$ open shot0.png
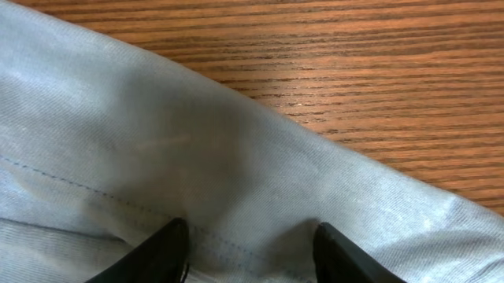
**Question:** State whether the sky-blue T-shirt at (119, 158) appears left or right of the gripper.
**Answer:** Left.

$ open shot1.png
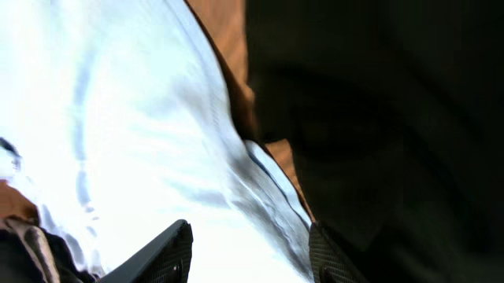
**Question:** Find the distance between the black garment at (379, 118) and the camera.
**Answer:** 11.1 cm.

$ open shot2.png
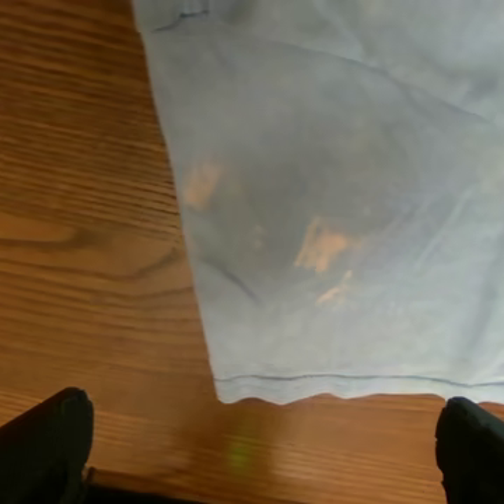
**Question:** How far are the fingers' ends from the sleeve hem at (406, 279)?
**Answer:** 11.2 cm.

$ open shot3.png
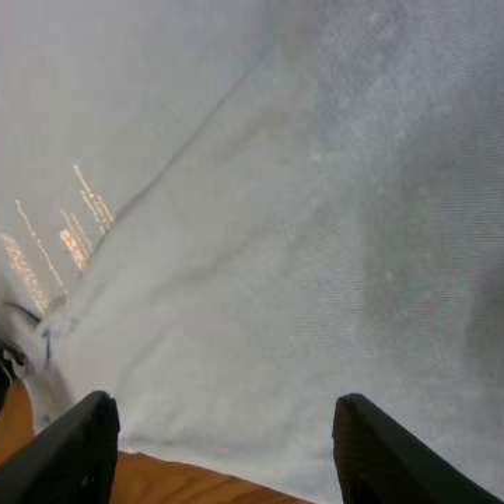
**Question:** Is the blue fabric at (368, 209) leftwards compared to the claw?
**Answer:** Nope.

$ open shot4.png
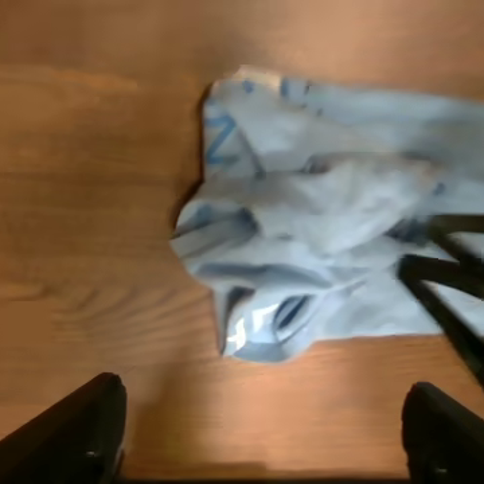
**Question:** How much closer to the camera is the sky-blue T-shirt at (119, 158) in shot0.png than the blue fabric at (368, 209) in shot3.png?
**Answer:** 4.2 cm.

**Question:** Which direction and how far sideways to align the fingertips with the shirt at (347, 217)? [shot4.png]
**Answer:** 4.8 cm to the right.

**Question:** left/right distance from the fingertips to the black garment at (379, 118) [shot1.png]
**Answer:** 5.6 cm to the right.

